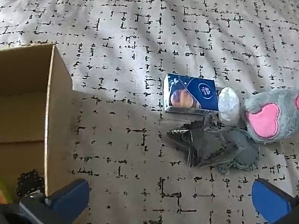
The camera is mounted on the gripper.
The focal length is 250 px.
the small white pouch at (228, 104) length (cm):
5
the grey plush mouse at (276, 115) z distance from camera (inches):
11
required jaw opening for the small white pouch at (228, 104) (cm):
3
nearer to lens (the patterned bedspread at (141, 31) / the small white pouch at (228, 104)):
small white pouch
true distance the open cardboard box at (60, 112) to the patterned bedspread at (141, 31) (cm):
21
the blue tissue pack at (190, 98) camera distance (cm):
32
